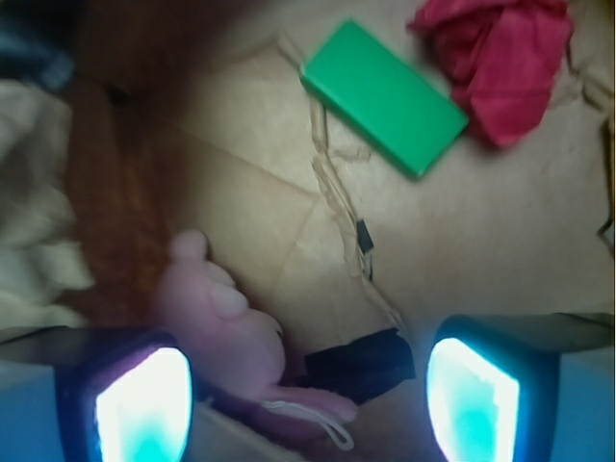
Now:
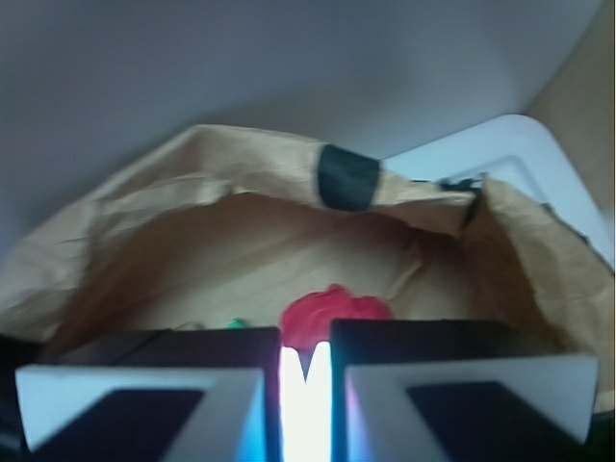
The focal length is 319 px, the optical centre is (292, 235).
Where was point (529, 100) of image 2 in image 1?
out of view
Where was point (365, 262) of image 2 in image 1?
out of view
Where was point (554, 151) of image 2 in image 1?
out of view
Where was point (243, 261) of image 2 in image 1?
out of view
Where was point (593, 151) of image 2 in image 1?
out of view
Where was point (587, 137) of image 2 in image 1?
out of view
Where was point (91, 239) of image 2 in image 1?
out of view
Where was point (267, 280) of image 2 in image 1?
out of view
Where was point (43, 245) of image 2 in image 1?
out of view
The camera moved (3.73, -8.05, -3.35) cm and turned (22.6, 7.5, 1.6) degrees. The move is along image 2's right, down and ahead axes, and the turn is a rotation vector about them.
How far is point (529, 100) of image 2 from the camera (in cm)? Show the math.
Same point in image 1: out of view, so can't triangulate
Depth by eye ≈ 18.0 cm
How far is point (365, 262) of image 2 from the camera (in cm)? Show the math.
Same point in image 1: out of view, so can't triangulate
Depth by eye ≈ 18.5 cm
